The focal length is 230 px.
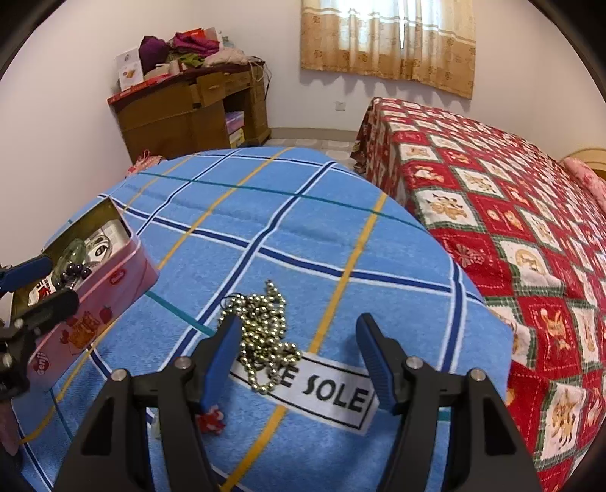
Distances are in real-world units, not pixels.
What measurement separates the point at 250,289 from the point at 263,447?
109 mm

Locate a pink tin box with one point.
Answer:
(94, 302)

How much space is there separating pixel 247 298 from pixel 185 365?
0.088 meters

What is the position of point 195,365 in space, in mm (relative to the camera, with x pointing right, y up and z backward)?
(-37, -39, -73)

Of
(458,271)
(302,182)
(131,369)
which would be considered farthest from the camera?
(302,182)

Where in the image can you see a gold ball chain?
[265, 333]

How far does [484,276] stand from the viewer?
0.167 m

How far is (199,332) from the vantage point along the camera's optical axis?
0.479 ft

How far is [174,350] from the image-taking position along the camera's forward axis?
0.447 feet

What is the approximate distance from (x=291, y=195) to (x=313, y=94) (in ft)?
6.581

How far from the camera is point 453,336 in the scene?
0.104 meters

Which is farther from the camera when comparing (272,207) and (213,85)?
(213,85)

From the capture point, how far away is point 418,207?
0.908 ft

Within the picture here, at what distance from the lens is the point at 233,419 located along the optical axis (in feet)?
0.350

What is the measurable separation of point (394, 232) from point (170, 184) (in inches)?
11.53

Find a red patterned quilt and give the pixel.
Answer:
(511, 227)

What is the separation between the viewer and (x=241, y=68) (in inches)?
45.82

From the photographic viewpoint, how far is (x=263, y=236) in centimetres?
19.7

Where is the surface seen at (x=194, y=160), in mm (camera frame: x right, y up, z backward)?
(-167, 162, -333)

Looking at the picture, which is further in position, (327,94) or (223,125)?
(327,94)
